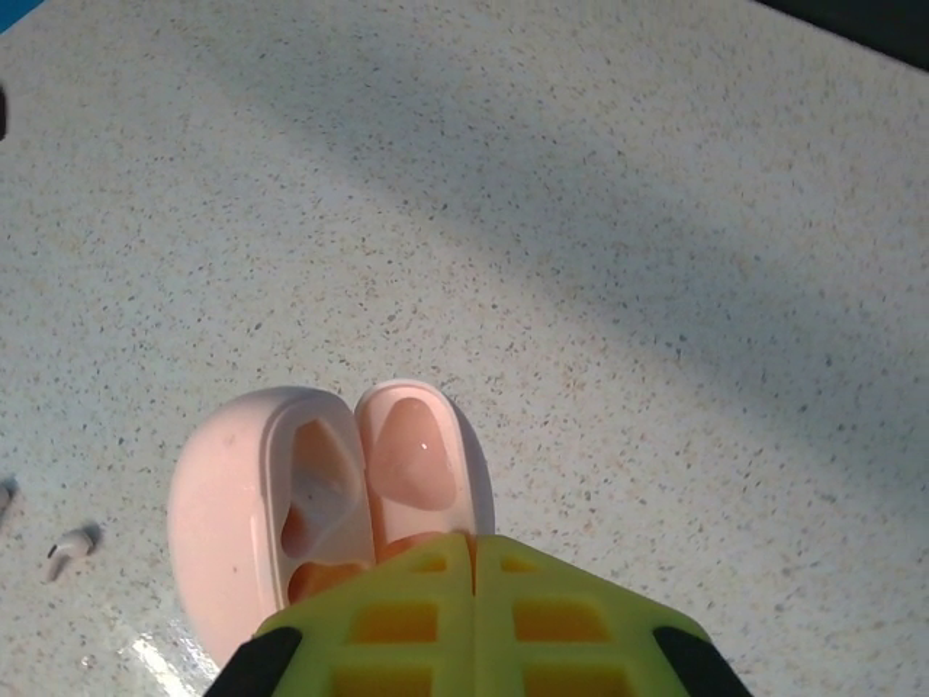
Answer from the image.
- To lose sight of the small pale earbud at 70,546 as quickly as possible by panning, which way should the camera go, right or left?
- right
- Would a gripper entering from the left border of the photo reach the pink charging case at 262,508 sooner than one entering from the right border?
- yes
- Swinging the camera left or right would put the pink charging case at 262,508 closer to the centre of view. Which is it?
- left
